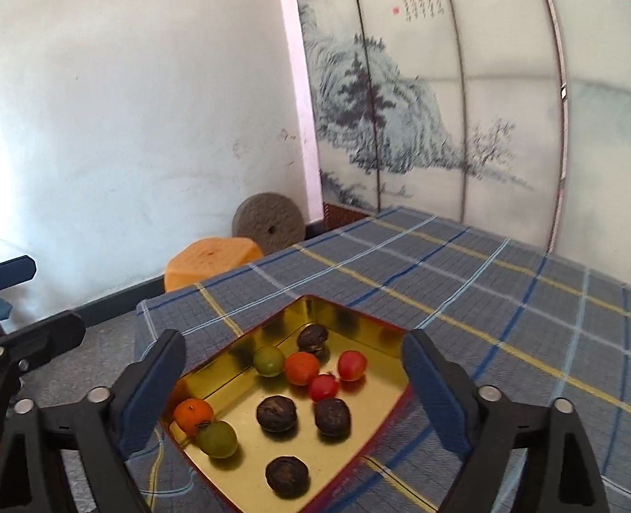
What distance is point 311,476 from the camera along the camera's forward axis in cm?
20.7

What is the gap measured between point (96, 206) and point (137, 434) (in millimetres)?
1627

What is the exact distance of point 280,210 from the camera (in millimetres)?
1793

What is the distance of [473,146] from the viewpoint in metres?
1.010

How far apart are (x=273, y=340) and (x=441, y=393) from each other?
294 mm

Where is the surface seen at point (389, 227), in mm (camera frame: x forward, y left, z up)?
(680, -175, 68)

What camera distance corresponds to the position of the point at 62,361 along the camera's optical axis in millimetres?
1075

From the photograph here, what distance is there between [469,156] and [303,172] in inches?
44.85

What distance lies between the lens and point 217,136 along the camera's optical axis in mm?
1509

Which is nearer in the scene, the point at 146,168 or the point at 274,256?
the point at 274,256

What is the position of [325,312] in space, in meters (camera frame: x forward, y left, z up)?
(0.367, -0.013, -0.070)

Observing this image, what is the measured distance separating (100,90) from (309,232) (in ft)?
5.268

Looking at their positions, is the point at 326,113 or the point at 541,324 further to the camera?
the point at 326,113

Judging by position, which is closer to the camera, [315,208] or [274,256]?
[274,256]

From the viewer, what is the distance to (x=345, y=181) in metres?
1.714

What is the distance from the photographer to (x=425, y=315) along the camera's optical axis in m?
0.392

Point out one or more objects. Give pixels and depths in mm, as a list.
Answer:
- tin [218, 465]: 213 mm

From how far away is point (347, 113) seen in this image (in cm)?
148.3
